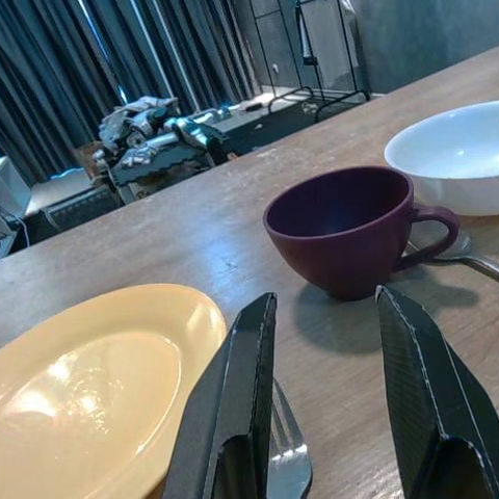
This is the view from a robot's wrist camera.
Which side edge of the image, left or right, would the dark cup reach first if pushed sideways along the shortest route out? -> right
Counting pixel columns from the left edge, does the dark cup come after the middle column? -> yes
